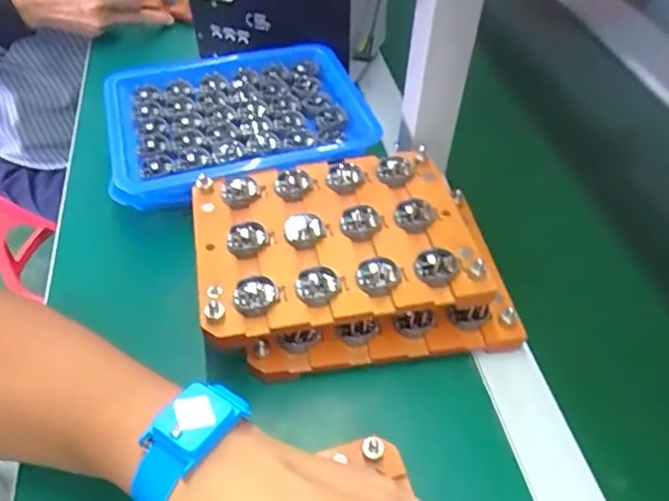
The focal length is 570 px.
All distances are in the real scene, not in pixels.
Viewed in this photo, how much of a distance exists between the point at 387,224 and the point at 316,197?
58mm

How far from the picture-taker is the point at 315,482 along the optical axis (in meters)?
0.251

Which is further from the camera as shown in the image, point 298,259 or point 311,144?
point 311,144

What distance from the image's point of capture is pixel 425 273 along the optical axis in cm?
37.1

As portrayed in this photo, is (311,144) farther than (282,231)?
Yes

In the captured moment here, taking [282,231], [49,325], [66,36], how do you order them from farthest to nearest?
[66,36] > [282,231] > [49,325]

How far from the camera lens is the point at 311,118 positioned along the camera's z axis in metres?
0.519

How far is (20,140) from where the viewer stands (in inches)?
32.46

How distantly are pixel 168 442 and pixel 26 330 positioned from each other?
0.130m

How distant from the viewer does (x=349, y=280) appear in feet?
1.211

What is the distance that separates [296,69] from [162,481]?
43.4cm

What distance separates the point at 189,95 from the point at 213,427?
396 mm

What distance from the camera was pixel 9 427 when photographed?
29.4 cm

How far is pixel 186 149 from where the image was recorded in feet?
1.558

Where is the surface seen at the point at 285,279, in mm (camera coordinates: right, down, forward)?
(-32, 19, 368)

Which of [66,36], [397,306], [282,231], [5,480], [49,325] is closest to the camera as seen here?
[49,325]

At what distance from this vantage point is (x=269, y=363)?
0.369 m

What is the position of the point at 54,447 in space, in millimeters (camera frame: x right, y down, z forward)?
(-139, 98, 281)

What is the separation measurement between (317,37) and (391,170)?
226mm

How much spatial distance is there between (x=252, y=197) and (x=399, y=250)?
11.8 cm

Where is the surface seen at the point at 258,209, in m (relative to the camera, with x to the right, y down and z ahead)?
(-0.057, -0.031, 0.420)

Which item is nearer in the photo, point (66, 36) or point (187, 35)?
point (187, 35)

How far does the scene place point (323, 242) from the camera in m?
0.393
